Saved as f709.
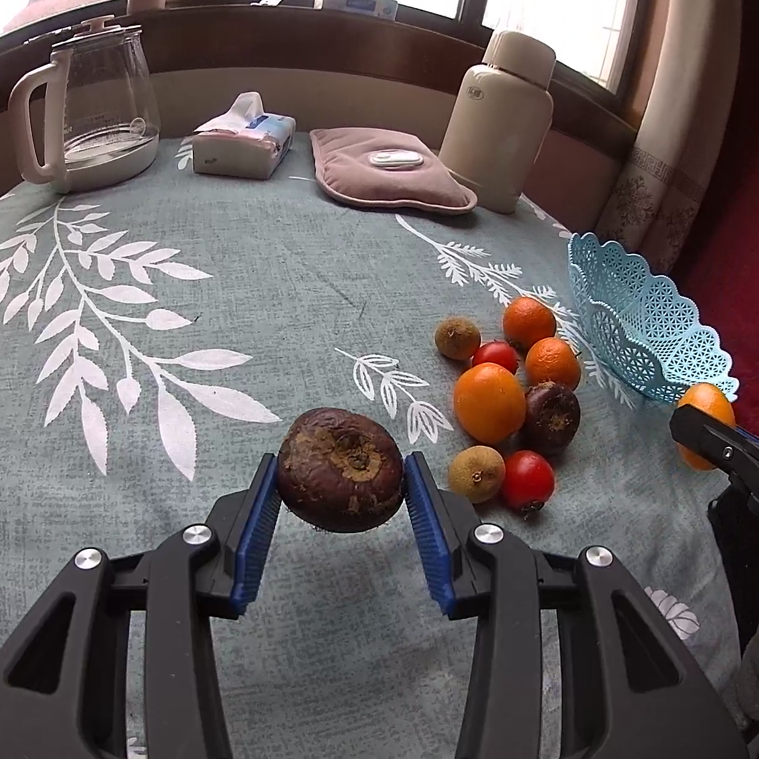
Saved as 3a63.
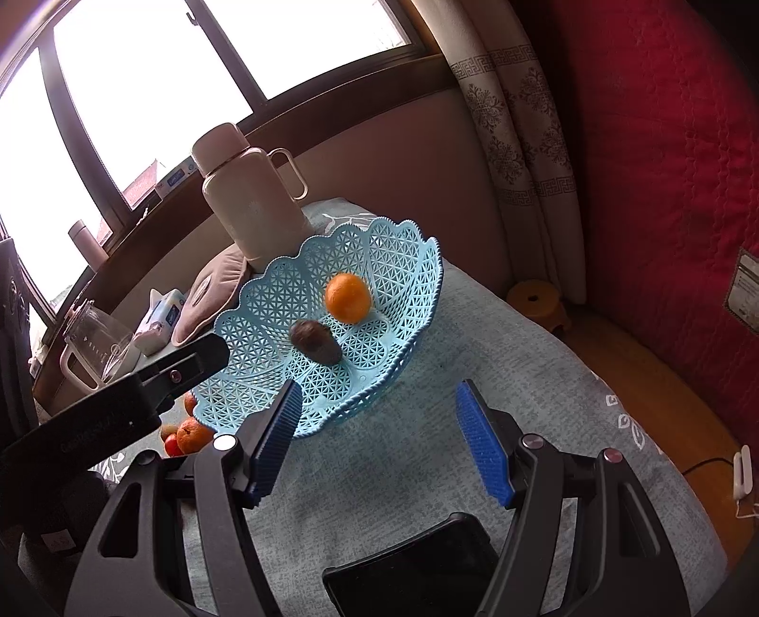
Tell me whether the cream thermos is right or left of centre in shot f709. right
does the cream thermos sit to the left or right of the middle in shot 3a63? left
